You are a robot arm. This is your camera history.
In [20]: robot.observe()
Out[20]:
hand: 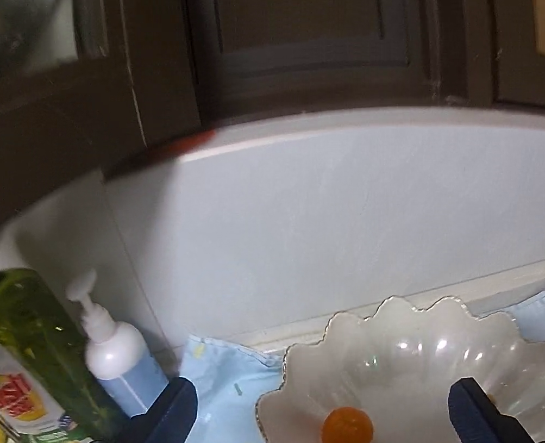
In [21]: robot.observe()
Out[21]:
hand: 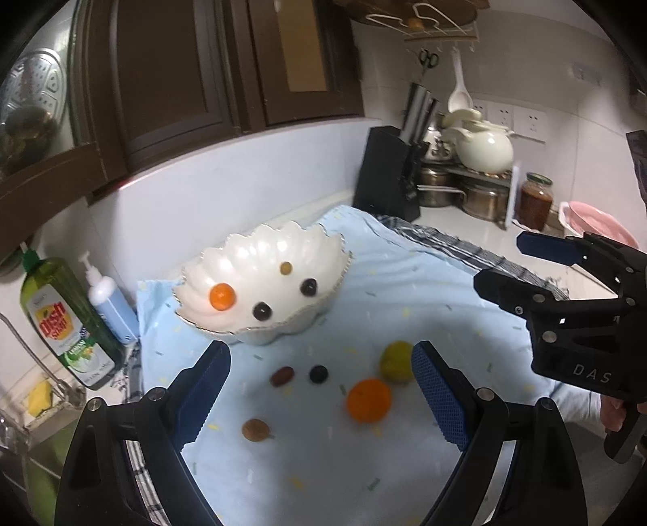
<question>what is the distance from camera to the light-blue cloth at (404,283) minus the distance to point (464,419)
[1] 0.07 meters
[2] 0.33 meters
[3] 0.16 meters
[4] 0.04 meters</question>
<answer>2</answer>
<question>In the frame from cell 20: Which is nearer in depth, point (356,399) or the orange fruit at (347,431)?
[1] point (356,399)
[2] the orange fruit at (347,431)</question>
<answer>2</answer>
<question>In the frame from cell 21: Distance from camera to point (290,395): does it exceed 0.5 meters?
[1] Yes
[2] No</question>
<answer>2</answer>
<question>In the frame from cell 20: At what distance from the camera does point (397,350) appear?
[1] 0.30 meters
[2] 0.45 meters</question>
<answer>1</answer>
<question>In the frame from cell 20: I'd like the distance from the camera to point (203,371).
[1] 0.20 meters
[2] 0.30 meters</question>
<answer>2</answer>
